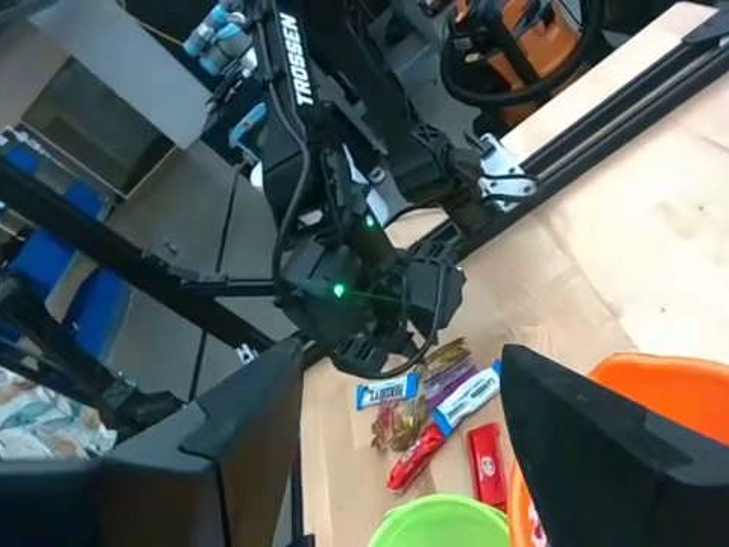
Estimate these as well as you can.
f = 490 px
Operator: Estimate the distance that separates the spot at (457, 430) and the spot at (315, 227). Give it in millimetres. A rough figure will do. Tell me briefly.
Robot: It's about 266 mm.
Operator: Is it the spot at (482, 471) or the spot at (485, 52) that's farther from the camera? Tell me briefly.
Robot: Probably the spot at (485, 52).
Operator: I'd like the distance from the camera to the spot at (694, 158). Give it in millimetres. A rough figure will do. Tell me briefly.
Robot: Maybe 520 mm.
